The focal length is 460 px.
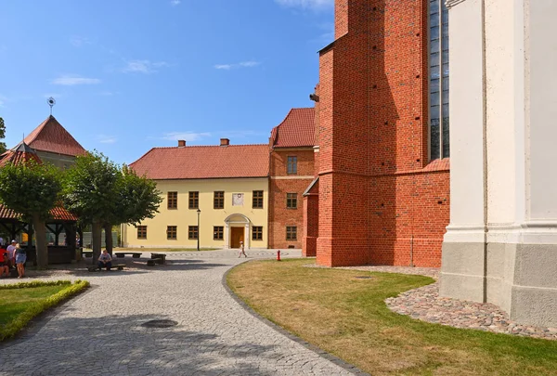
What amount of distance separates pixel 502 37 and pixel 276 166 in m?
32.1

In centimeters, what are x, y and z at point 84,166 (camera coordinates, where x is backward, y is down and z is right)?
(-2144, -100, -903)

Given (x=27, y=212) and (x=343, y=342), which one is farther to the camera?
(x=27, y=212)

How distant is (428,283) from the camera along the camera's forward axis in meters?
12.9

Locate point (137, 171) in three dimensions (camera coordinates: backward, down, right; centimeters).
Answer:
(-4744, -172, -1452)

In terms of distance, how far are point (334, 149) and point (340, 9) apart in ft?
21.0

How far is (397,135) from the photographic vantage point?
19.0 m

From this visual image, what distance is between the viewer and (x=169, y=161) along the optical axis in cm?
4753

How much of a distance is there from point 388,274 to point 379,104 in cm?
764

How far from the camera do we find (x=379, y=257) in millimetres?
19062

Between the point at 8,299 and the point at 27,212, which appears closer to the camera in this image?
the point at 8,299

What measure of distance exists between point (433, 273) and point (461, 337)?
8930mm

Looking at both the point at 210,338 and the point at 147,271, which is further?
the point at 147,271

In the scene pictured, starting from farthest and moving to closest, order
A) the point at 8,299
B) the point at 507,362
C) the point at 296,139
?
1. the point at 296,139
2. the point at 8,299
3. the point at 507,362

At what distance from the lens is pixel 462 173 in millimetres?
10695

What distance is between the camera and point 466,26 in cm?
1100

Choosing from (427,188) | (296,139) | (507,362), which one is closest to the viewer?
(507,362)

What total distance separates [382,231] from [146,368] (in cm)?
1472

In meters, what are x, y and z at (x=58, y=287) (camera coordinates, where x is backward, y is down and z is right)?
(-13.80, 2.98, -6.59)

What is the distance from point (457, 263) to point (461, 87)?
13.5 feet

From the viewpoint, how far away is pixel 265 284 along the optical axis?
13.6 m

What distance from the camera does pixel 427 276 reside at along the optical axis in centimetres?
1471

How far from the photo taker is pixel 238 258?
2783 centimetres
